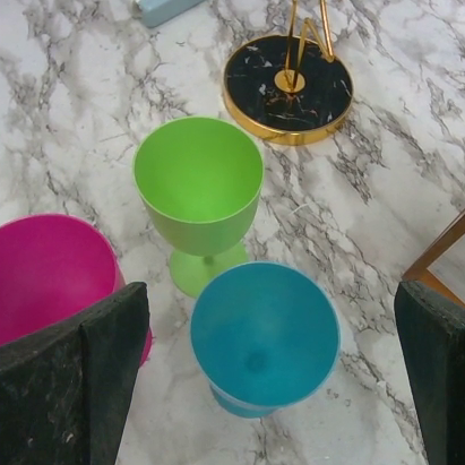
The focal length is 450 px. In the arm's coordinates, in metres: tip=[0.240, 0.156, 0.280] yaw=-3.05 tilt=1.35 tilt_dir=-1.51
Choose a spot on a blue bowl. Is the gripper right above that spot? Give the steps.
Blue bowl: pixel (264, 324)
Spot straight below the gripper: (242, 380)
Offset right in the image ≈ 0.013 m
Offset up in the image ≈ 0.036 m
Image right, in the arm's axes = (cos(yaw), sin(yaw)) = (cos(-3.05), sin(-3.05)) = (-0.996, -0.091)
Image up, in the arm's axes = (-sin(yaw), cos(yaw)) = (0.091, -0.996)
Move = offset right · image right + offset up · image up = 0.013 · (-0.996, -0.091) + 0.036 · (0.091, -0.996) = (-0.010, -0.037) m
New position = tip + move = (0.240, 0.156) + (-0.010, -0.037) = (0.230, 0.119) m
Length of the move = √((-0.010)² + (-0.037)²) = 0.038 m
Lined up (within 0.02 m)? 0.038 ≥ 0.02, so no
